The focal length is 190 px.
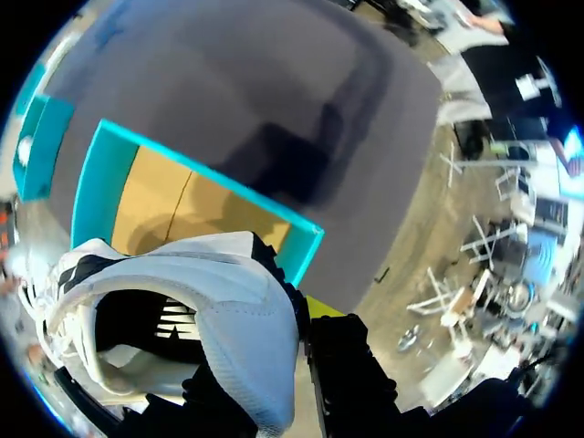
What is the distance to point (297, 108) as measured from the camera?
32.7cm

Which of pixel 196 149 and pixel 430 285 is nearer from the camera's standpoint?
pixel 196 149

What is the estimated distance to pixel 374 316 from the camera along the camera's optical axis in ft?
4.656

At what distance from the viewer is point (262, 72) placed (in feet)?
0.989

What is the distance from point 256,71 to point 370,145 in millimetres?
285

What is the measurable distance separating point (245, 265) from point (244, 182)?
0.272 metres

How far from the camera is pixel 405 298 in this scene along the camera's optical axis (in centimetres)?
144.8

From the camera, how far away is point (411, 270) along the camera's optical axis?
1397 millimetres

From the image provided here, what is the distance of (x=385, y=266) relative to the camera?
1339 millimetres

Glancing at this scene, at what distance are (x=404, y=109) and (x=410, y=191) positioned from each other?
21.4 centimetres

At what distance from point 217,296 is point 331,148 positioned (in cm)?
34.9

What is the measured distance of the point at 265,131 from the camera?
32.6 cm

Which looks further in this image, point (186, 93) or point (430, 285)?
point (430, 285)

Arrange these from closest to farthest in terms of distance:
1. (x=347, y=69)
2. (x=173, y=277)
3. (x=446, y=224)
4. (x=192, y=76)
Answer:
1. (x=173, y=277)
2. (x=192, y=76)
3. (x=347, y=69)
4. (x=446, y=224)

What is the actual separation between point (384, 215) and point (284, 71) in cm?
38.0

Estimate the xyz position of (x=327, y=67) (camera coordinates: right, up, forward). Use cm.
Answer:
(8.1, 34.6, 31.8)

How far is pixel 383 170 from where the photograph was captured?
0.376 meters

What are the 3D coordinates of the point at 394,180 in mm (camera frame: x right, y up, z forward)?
(236, 98, 384)

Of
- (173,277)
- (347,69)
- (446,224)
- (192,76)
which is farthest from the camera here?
(446,224)

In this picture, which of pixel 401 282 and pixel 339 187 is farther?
pixel 401 282

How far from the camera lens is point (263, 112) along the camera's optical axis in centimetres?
31.9

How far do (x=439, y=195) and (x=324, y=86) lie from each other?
161.0cm

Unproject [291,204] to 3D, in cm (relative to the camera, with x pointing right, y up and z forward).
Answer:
(0.2, 3.5, 35.6)
